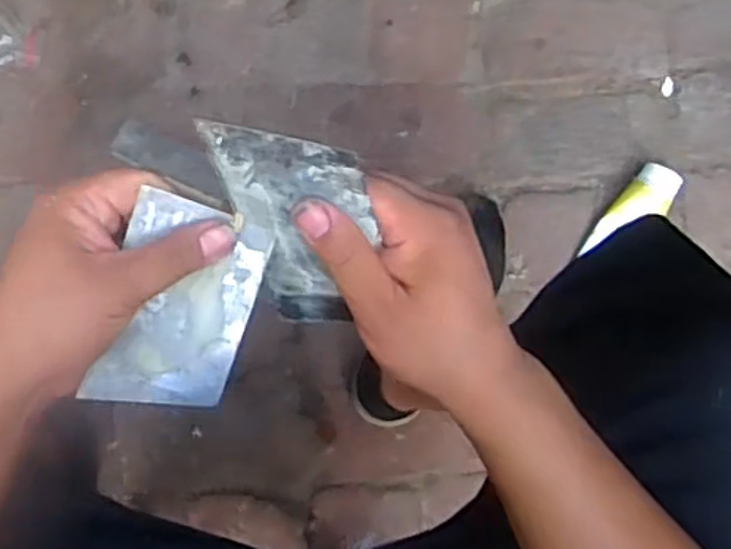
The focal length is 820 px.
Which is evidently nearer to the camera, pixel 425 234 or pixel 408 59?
pixel 425 234

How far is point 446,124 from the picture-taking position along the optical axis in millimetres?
1011

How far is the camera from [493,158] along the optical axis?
101.9cm

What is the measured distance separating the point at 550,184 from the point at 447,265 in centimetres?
67.0

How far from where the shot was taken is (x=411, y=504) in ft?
3.239

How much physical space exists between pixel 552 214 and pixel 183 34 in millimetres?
500

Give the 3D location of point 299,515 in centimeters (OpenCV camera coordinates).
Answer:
(-7.8, 28.5, 96.1)

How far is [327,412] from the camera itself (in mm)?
958

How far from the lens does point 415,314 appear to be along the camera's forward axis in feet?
1.318

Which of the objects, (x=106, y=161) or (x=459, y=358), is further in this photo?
(x=106, y=161)

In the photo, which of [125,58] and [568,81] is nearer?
[125,58]

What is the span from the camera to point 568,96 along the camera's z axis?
1043 mm

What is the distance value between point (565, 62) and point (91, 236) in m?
0.787

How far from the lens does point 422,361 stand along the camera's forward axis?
40.9 centimetres

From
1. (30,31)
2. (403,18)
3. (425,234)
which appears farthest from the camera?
(403,18)

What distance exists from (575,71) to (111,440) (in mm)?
720

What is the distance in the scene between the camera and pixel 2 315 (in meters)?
0.388

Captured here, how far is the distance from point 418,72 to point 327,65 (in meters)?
0.112

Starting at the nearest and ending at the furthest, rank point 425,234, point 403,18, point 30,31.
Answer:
point 425,234 < point 30,31 < point 403,18

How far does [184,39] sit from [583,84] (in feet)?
1.620

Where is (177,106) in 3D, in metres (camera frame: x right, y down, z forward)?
(-0.223, -0.199, 0.957)

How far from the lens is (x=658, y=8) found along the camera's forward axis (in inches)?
42.52

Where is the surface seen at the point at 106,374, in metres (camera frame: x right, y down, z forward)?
(-0.140, 0.054, 0.434)
